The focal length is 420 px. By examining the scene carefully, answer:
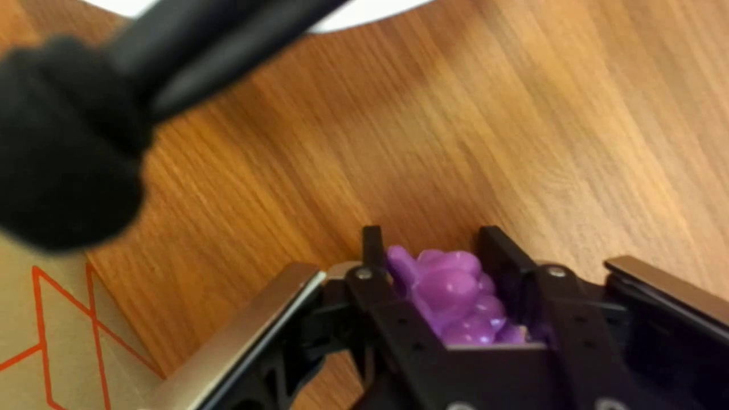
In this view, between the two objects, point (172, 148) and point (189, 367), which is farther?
point (172, 148)

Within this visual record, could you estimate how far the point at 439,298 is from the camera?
0.14 metres

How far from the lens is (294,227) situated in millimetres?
174

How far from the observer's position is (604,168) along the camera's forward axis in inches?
6.74

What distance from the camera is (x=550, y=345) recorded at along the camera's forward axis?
9.3 centimetres

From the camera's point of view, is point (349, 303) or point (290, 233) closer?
point (349, 303)

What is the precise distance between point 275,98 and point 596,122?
131 millimetres

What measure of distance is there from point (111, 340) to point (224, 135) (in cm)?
9.8

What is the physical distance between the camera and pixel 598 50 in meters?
0.17

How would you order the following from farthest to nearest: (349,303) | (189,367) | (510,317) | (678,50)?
(678,50)
(510,317)
(349,303)
(189,367)

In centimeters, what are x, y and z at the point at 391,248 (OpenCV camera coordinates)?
(1.0, 1.6, 16.1)

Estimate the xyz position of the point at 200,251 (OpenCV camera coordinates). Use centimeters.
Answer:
(-7.0, 1.9, 17.6)

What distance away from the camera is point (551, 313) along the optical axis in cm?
9.8

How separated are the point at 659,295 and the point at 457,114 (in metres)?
0.10

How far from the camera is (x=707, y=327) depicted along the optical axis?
0.10 meters

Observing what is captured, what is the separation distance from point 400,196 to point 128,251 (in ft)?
0.38

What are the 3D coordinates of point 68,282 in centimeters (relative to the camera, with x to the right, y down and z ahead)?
(-12.6, 3.2, 17.6)

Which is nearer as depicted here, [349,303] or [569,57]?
[349,303]

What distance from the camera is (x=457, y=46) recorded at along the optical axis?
169 millimetres

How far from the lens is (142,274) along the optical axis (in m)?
0.18

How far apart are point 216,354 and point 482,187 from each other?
0.397 feet

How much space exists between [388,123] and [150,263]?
0.12 m

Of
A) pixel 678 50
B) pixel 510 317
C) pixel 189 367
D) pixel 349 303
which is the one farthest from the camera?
pixel 678 50
